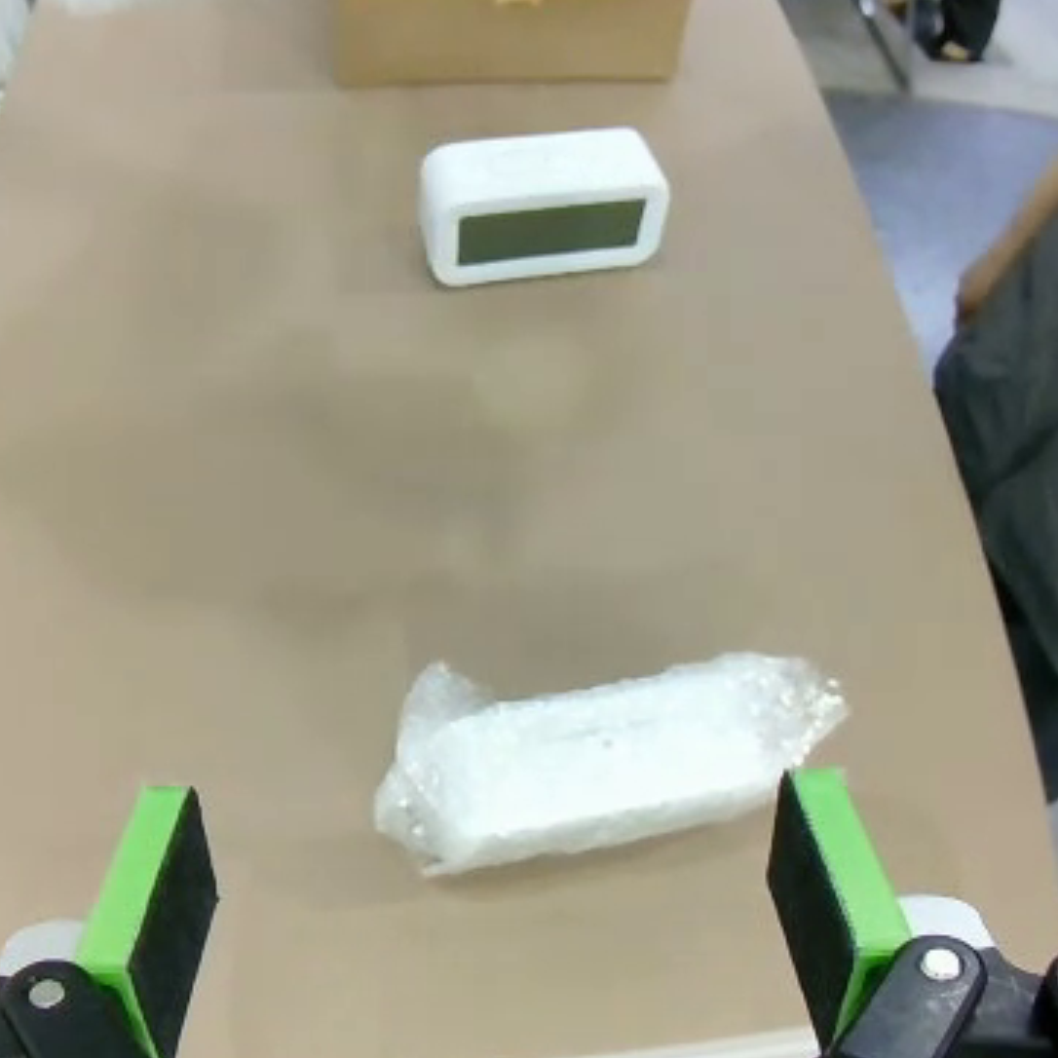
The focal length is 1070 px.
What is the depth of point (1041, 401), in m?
0.628
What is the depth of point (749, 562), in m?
0.538
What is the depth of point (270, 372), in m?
0.578
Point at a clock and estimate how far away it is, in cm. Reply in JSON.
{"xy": [574, 203], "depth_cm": 57.0}
